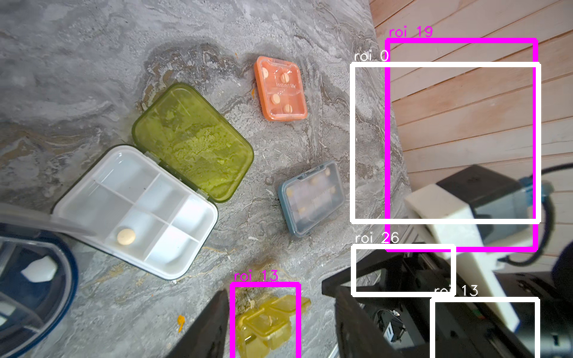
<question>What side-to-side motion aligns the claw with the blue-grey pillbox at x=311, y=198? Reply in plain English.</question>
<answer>3.9 centimetres to the right.</answer>
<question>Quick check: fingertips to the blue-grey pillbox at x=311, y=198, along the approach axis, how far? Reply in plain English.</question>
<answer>Roughly 16.0 centimetres.</answer>
